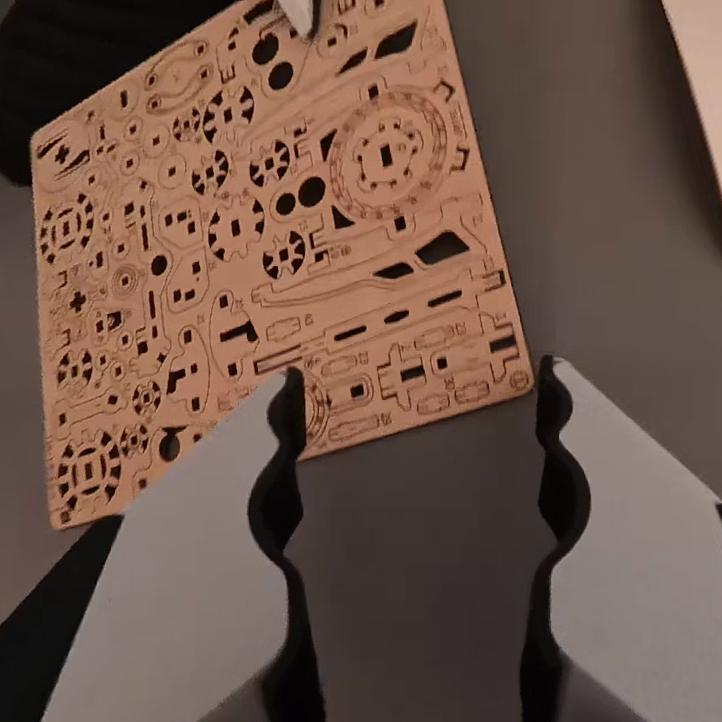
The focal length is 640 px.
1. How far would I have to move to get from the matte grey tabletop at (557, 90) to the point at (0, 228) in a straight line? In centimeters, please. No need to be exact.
27
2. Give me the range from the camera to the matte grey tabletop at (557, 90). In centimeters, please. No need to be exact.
20
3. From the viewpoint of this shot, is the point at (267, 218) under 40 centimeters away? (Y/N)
Y
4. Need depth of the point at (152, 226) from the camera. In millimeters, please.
251
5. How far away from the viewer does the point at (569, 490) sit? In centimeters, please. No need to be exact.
9
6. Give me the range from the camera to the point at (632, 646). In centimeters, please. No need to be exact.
7
